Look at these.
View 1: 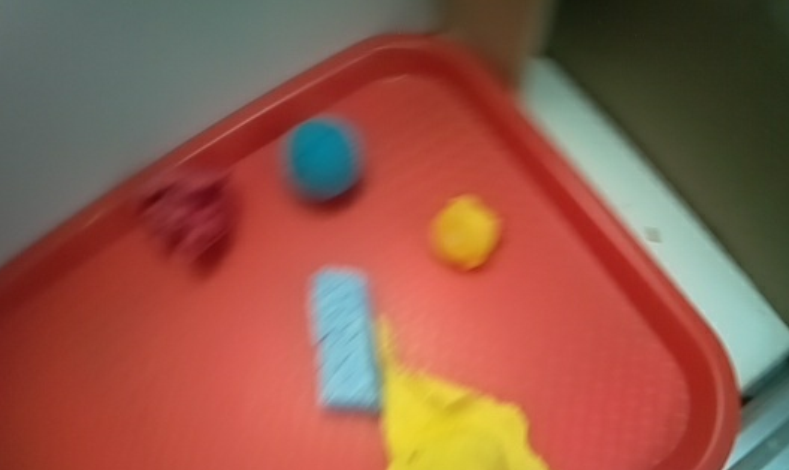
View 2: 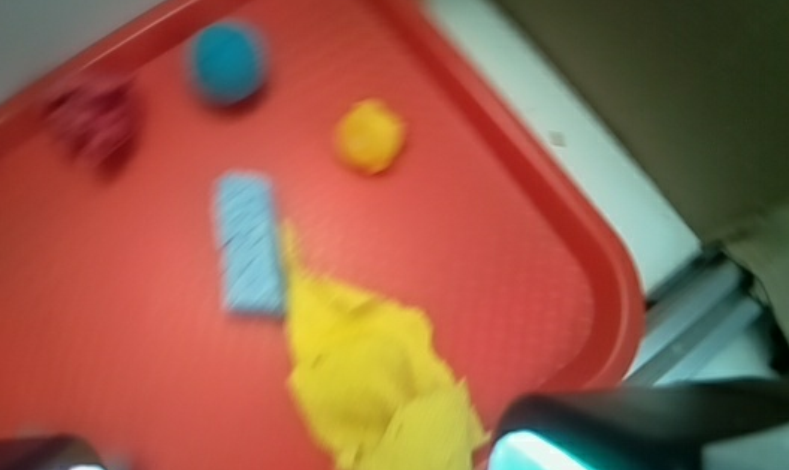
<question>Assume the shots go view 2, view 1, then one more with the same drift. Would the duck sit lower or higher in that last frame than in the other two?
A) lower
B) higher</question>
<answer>A)</answer>
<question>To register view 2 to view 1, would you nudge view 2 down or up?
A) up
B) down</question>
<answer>B)</answer>
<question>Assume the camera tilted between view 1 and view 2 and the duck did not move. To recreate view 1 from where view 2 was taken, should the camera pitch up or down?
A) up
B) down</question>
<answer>A)</answer>
